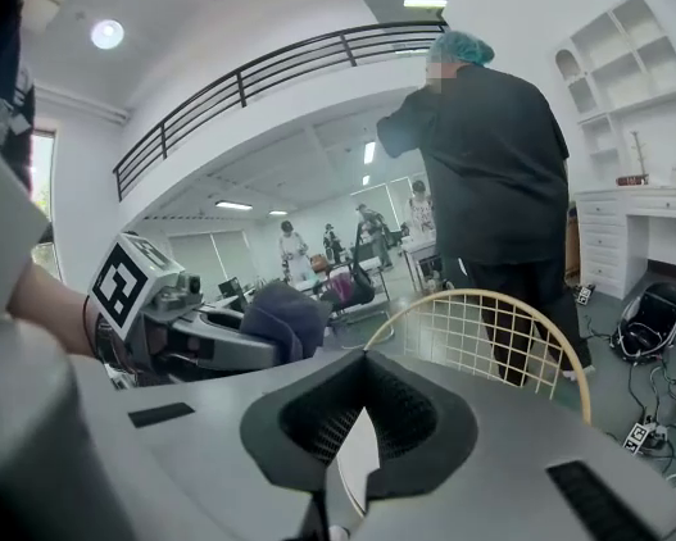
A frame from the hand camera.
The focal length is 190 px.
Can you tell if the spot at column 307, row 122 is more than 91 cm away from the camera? yes
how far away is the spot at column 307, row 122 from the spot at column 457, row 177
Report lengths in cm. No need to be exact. 235 cm
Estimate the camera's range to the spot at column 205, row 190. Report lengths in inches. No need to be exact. 136 in
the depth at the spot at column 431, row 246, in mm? 2218 mm
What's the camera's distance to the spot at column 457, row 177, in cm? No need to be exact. 53 cm
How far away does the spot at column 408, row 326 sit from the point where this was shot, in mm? 1628 mm
